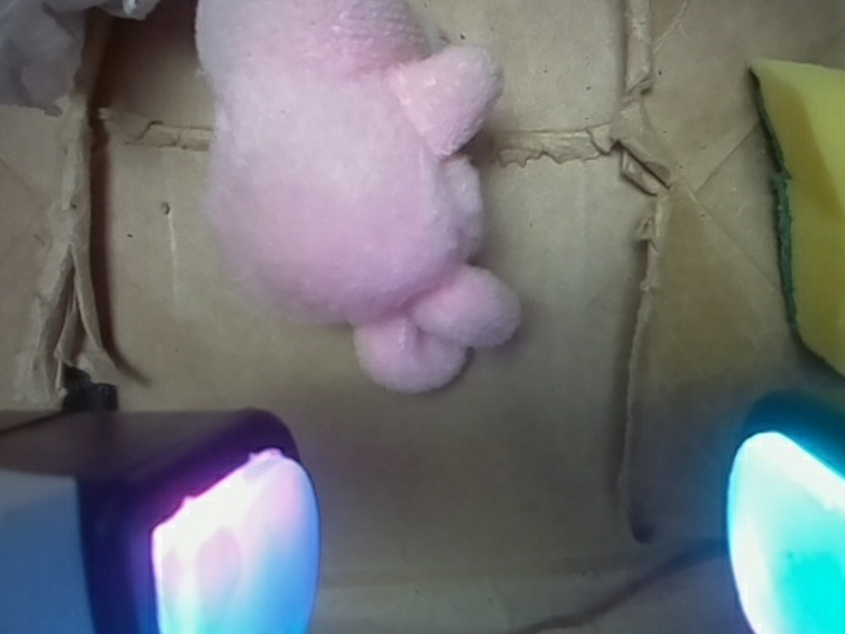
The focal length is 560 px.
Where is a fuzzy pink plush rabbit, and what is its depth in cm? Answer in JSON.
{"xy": [333, 200], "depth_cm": 7.5}
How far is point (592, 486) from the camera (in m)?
0.116
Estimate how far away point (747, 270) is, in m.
0.117
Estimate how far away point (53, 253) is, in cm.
9.8
